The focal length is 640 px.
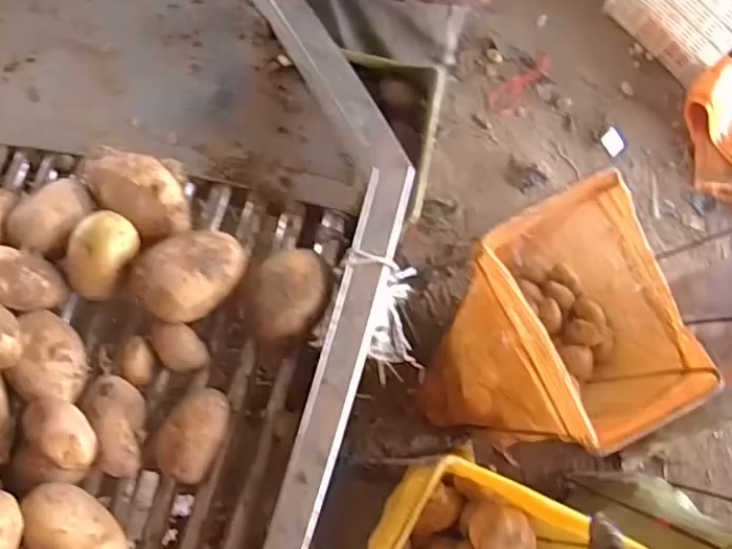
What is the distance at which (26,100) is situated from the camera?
518 millimetres

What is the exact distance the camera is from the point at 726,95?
136.2cm

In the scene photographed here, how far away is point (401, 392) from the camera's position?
3.899 feet

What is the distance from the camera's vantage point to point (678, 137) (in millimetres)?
1458

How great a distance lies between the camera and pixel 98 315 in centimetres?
46.8

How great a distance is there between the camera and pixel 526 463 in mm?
1236

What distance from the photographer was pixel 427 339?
4.168 feet

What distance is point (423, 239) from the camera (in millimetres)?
1283

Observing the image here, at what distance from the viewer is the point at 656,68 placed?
1507 millimetres
